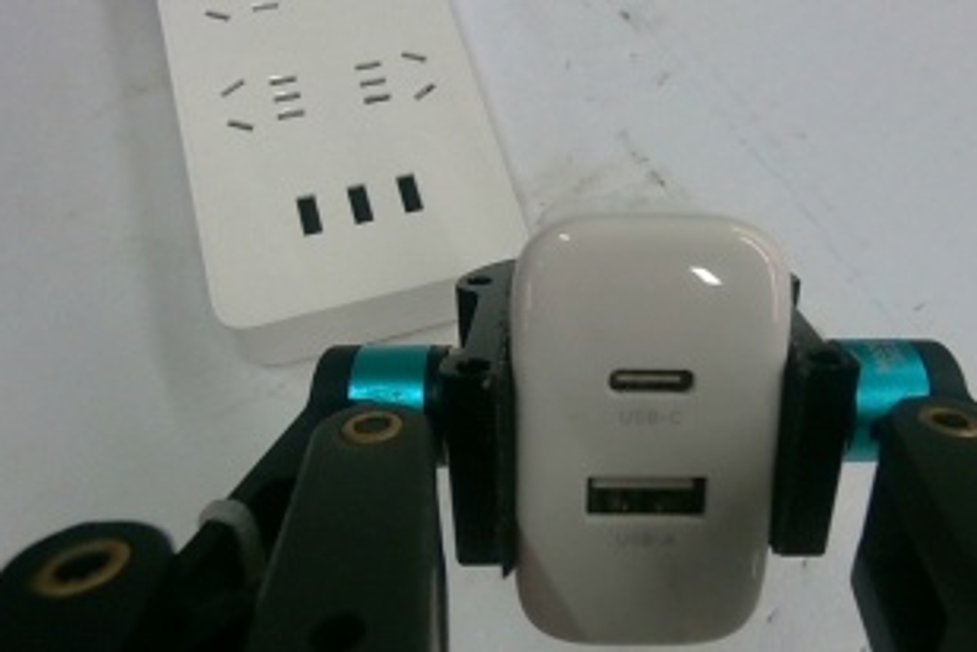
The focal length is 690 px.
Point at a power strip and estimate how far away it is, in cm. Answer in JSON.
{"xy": [349, 178], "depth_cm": 19.4}
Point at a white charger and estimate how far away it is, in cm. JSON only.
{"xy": [652, 305], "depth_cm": 8.5}
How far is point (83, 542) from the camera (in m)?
0.06
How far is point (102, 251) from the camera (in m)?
0.21
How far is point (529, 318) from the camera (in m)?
0.09
